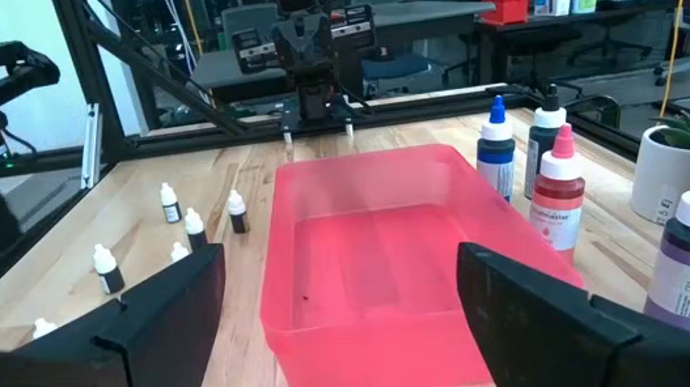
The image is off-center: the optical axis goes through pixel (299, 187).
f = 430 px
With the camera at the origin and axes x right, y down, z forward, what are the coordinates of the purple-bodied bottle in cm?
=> (23.1, 7.1, 25.8)
